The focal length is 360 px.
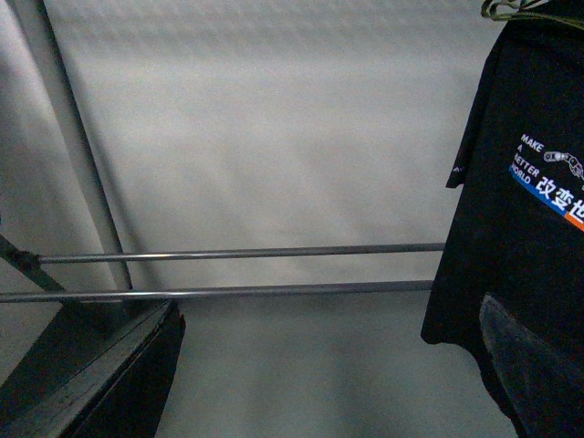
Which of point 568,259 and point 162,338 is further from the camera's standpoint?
point 568,259

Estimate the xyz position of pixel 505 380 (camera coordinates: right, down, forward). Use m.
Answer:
(0.053, 0.039, 0.089)

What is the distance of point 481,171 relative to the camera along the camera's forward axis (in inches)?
27.94

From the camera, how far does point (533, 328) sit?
0.269 ft

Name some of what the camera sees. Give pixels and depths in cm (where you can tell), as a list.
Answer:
- black T-shirt [520, 182]: 64.0 cm
- small metal coat hanger [511, 9]

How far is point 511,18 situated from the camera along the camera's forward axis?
57.4 centimetres

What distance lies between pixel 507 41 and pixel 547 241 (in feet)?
1.168

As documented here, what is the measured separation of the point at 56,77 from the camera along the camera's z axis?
1.081m

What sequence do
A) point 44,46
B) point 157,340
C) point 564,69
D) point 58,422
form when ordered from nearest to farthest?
point 58,422 → point 157,340 → point 564,69 → point 44,46

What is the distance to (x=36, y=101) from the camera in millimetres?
1064

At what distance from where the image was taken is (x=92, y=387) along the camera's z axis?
6.7 cm

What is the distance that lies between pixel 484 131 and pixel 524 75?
11.1 centimetres

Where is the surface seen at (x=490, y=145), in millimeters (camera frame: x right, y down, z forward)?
(376, -148, 684)

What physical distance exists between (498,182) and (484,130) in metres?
0.105

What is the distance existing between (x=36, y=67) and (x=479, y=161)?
1.175 metres

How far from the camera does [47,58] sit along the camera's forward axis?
1.047 metres

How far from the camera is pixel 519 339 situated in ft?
0.273

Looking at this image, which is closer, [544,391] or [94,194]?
[544,391]
